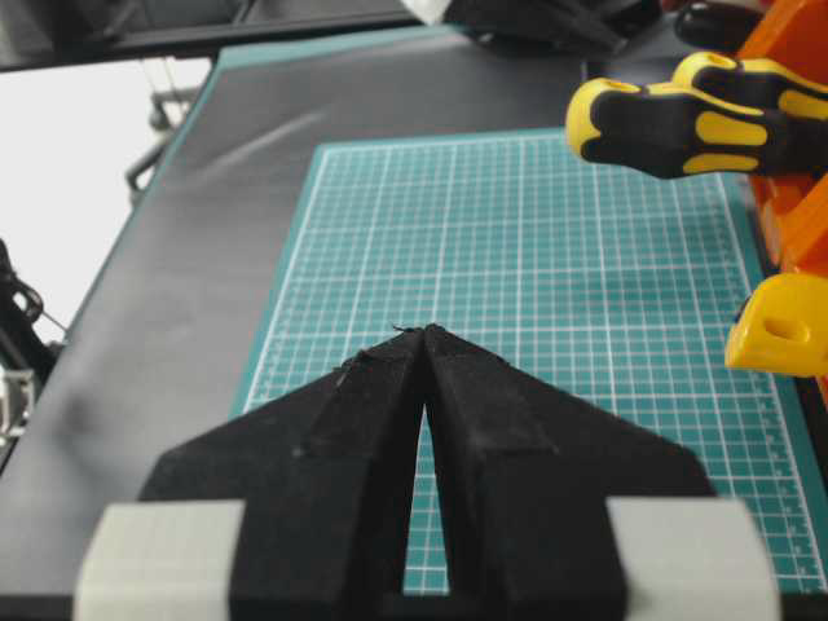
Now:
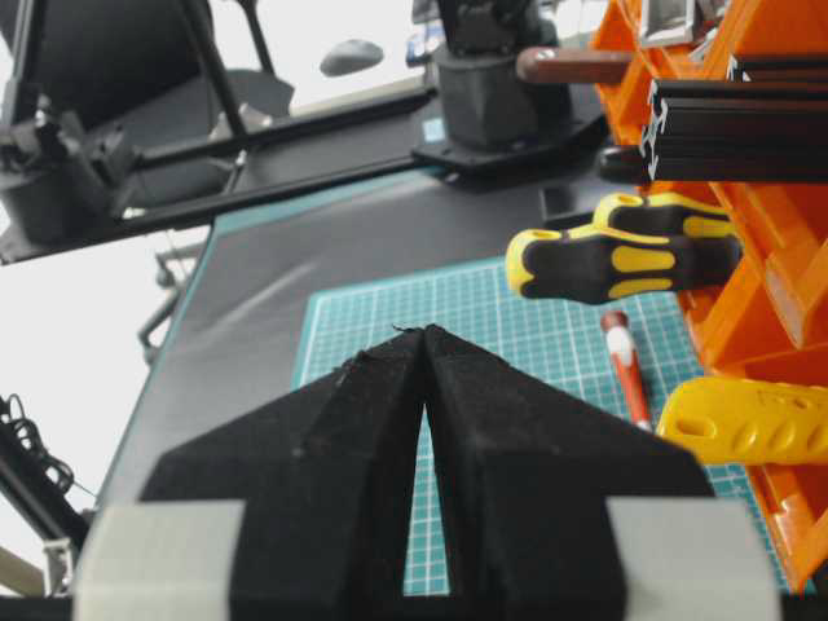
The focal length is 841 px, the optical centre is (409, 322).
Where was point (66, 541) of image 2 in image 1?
[29, 373]
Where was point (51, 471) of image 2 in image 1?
[18, 297]
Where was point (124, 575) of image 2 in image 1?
on the gripper
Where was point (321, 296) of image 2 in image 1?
[329, 149]
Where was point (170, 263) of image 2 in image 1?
[167, 105]
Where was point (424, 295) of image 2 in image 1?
[443, 161]
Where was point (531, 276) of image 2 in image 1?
[597, 133]
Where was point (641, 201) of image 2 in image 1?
[733, 63]
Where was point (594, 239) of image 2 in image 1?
[678, 99]
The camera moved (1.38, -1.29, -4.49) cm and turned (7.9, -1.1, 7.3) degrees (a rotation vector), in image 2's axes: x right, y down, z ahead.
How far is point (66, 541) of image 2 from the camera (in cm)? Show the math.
In image 1: (29, 373)
Lens distortion: small
Corrected for the turn = (29, 373) rotated by (-7.9, 1.1, -7.3) degrees = (57, 538)
Parallax in x = 57 - 66 = -9 px, too small to triangulate
Depth by eye ~ 52.6 cm
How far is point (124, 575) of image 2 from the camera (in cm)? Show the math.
In image 1: it moves with the camera, so can't triangulate
Depth by eye ~ 6.3 cm
